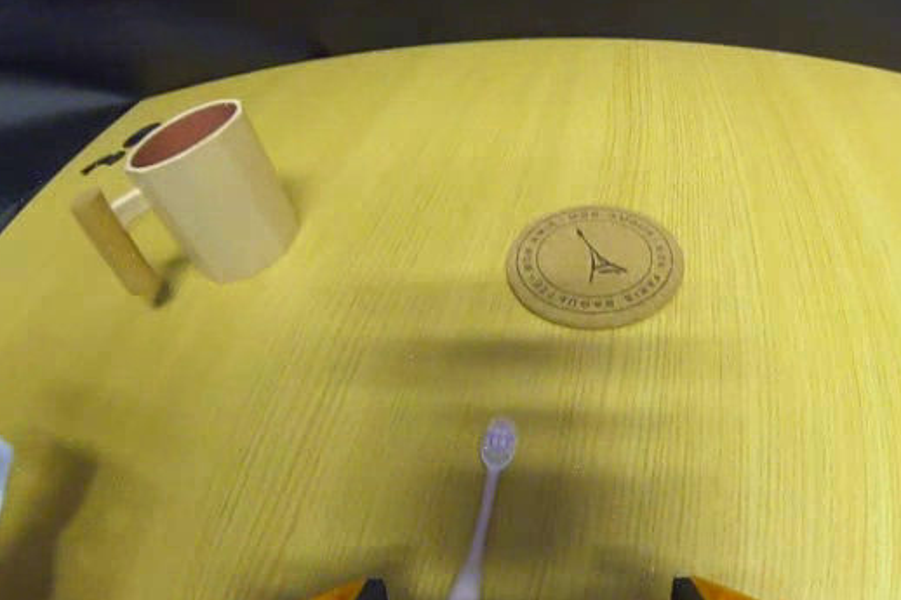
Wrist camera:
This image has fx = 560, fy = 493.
The coaster — depth?
=> 29.4cm.
what depth is the cup at
=> 25.7cm.
gripper aperture needed for the coaster?
=> 9.2cm.
Camera distance of the toothbrush?
=> 23.7cm.
